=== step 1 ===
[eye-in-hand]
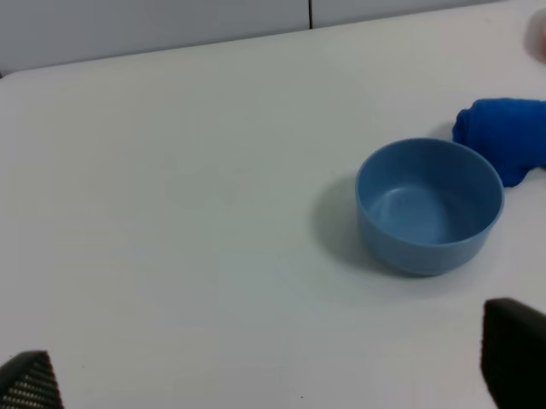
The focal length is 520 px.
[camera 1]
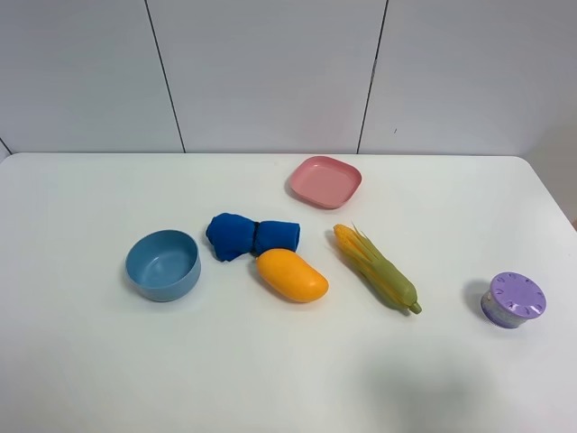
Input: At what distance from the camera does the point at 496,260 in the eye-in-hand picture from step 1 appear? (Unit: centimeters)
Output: Its depth is about 43.2 centimeters.
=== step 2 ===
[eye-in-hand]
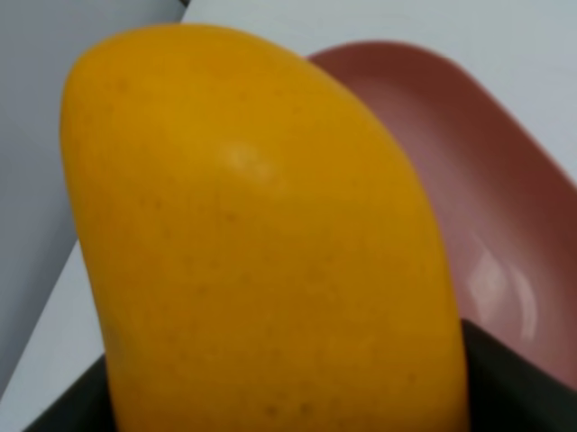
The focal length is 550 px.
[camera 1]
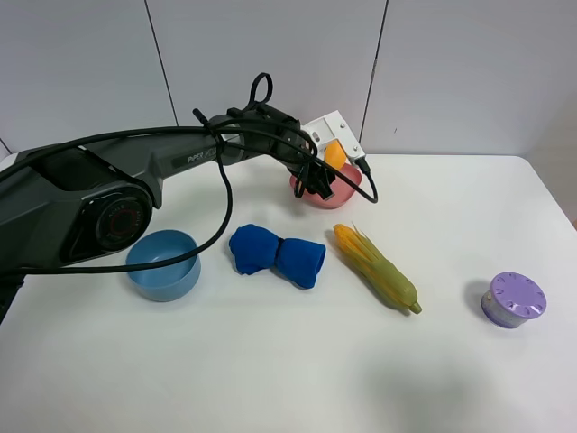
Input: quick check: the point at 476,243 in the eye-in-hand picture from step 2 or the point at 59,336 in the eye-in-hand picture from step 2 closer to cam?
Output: The point at 476,243 in the eye-in-hand picture from step 2 is in front.
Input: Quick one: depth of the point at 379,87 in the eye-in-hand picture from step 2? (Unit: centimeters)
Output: 19.2 centimeters.
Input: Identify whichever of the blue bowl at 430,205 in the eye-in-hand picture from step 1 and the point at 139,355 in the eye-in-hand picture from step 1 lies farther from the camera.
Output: The blue bowl at 430,205 in the eye-in-hand picture from step 1 lies farther out.
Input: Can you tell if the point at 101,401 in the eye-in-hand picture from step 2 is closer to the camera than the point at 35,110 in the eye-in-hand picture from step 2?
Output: yep
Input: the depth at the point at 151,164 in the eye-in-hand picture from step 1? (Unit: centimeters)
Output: 53.5 centimeters or so.
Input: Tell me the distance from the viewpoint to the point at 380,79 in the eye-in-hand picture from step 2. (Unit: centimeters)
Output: It's 19.1 centimeters away.
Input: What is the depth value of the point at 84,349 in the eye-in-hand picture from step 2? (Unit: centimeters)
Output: The camera is 21.6 centimeters from the point at 84,349 in the eye-in-hand picture from step 2.
